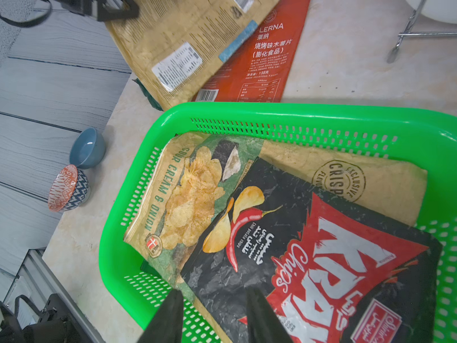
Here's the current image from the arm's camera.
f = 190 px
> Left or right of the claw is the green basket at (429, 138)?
Pretty sure it's right.
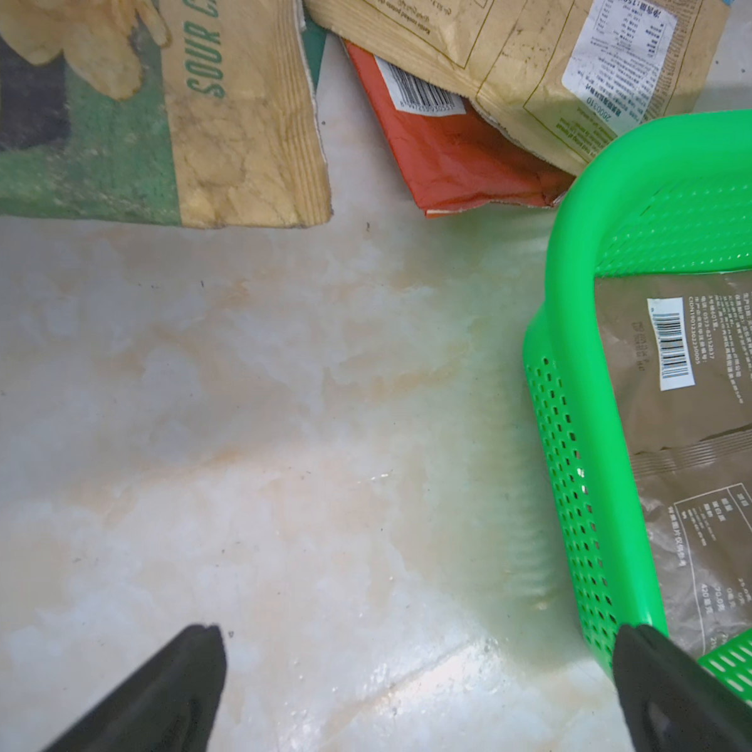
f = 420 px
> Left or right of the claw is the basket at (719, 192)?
Pretty sure it's right.
